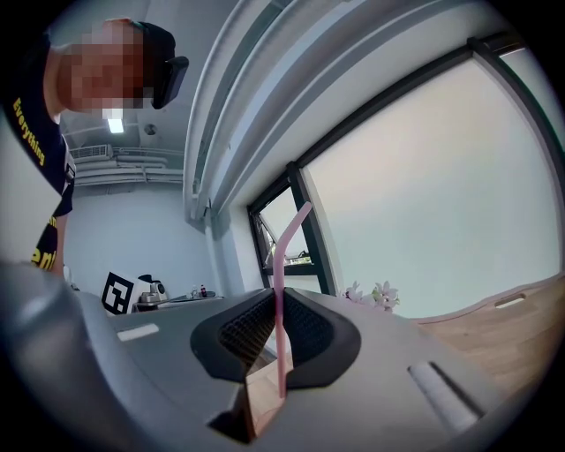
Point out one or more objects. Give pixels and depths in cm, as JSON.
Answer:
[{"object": "thin pink straw", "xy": [281, 255], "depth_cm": 10.2}]

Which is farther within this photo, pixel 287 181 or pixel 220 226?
pixel 220 226

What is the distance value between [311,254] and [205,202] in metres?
1.529

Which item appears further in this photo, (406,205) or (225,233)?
(225,233)

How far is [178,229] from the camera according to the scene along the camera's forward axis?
79.55 inches

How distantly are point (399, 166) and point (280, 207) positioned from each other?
3.589ft

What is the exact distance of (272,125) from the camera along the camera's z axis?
84.3cm

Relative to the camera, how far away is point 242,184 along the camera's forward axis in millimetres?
1243

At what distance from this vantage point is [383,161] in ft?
2.029

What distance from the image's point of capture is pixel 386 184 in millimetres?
628

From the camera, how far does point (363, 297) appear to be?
0.302 meters

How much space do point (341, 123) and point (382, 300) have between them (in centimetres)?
98.3

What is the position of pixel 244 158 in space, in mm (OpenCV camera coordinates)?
(-360, -619, 1169)

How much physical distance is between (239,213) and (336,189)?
121.8cm

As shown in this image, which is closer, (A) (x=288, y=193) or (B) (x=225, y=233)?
(A) (x=288, y=193)

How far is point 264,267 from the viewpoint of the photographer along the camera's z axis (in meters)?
1.570

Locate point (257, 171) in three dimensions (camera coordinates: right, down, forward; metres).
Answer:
(-0.215, -0.437, 1.068)

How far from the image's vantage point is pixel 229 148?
1012 mm
